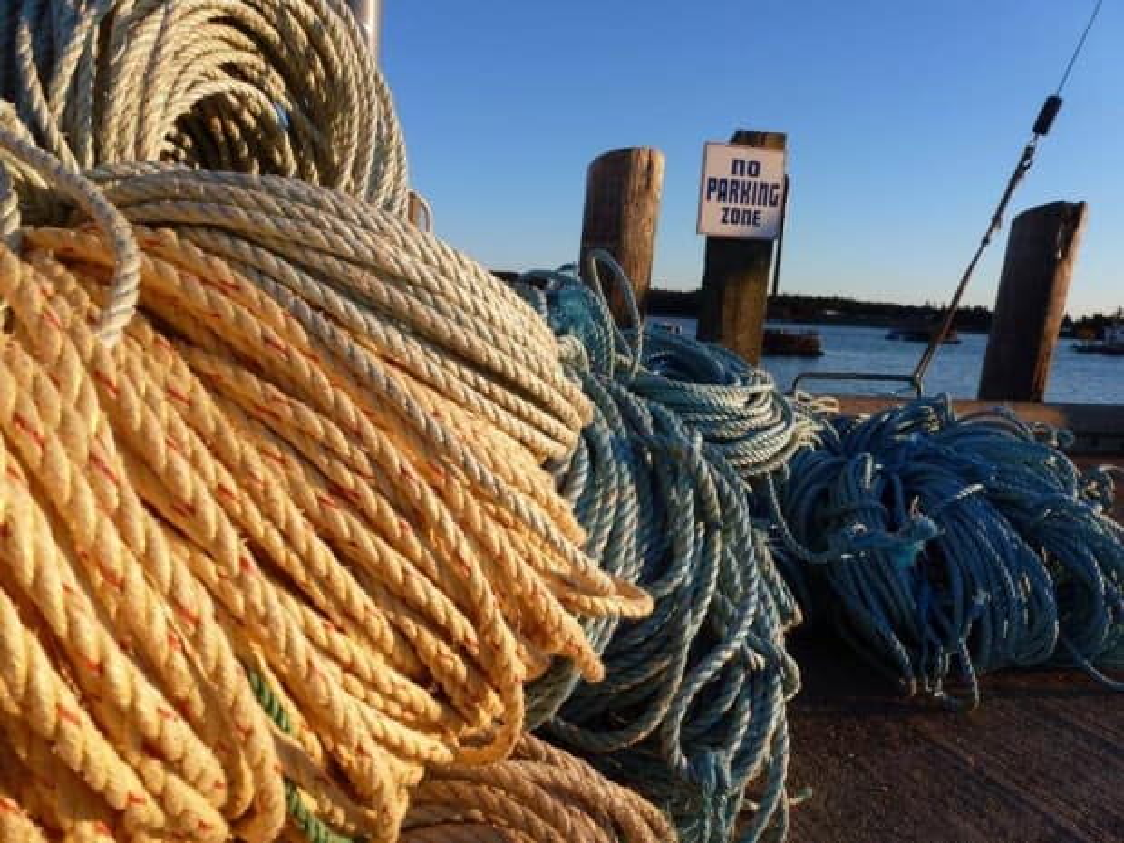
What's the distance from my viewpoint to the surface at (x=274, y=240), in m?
2.2
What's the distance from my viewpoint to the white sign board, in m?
4.7
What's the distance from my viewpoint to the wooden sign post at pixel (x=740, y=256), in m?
4.8
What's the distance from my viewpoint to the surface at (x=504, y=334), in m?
2.3
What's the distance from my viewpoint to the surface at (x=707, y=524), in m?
2.7
